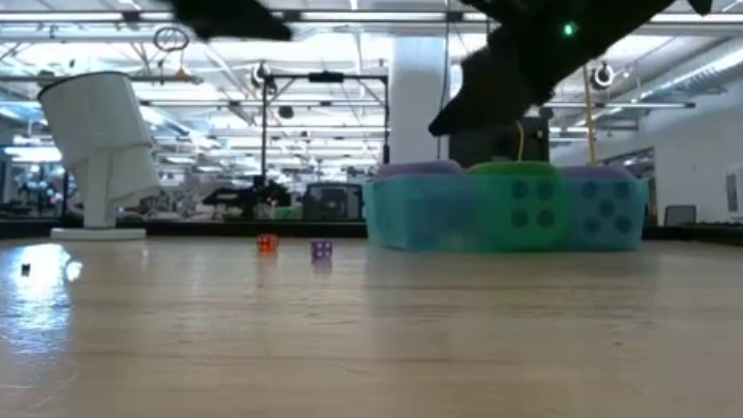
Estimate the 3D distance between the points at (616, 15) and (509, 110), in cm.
10.2
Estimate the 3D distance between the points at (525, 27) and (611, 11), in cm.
5.8
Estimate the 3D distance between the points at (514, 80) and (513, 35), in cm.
6.4
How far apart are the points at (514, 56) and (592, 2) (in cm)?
6.3
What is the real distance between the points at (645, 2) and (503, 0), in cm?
9.2
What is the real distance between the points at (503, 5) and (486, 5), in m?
0.013
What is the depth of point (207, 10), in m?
0.405
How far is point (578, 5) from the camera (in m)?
0.358
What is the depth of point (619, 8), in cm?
34.8
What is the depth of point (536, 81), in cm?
38.9
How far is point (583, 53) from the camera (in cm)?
37.4
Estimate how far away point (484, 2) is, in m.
0.371
